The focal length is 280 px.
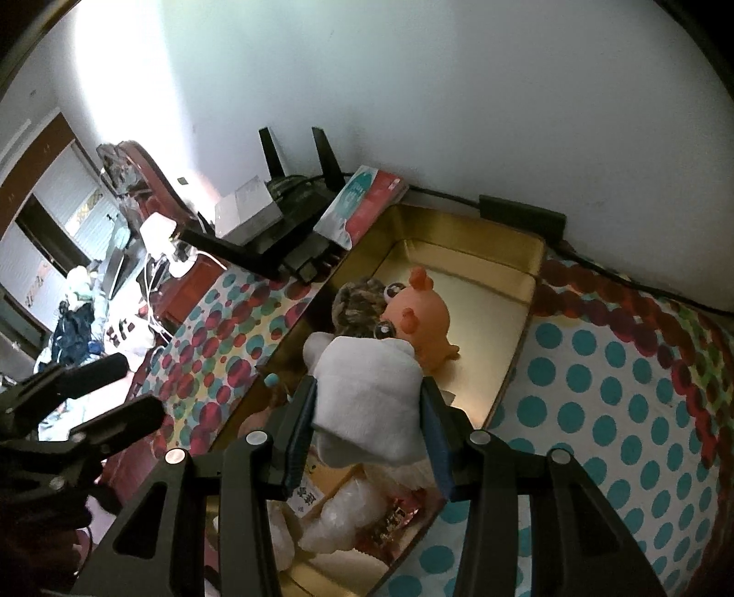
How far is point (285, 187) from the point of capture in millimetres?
347

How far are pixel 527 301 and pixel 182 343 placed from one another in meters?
0.410

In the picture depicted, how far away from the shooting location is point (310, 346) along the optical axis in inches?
8.34

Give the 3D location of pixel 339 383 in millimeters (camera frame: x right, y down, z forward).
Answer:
(-10, 28, 107)

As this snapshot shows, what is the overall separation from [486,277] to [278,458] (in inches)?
9.08

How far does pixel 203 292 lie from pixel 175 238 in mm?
224

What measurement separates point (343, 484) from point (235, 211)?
34.1 centimetres

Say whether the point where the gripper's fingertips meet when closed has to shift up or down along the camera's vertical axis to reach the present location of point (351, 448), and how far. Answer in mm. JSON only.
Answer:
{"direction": "down", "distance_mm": 18}

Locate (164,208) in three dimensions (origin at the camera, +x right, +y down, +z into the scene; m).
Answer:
(-0.839, -0.430, 0.904)

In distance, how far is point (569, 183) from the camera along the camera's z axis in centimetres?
19.4

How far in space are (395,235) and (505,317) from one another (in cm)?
13.6

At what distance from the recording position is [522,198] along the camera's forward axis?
24.5cm

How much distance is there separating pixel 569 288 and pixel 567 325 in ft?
0.134

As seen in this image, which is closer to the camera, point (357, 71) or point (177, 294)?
point (357, 71)

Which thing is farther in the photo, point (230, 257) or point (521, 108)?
point (230, 257)

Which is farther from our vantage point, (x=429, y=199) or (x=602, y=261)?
(x=429, y=199)

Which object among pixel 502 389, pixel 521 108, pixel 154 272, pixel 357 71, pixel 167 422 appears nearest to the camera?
pixel 502 389

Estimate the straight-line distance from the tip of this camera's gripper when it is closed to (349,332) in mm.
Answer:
83

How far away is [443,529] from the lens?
150 millimetres

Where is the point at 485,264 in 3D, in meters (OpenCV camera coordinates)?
(0.113, -0.045, 0.249)

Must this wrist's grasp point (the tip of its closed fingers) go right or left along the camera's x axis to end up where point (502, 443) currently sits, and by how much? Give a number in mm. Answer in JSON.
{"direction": "right", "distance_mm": 41}

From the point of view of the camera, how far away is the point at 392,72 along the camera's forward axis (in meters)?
0.202

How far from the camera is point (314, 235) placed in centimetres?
31.9

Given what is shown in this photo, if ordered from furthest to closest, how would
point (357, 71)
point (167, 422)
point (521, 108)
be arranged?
point (167, 422) > point (357, 71) > point (521, 108)

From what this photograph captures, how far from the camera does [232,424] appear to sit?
0.187 meters

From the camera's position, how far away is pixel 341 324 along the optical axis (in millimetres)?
209

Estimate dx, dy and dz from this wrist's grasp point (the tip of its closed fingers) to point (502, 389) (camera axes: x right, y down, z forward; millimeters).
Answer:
(78, 8, 17)
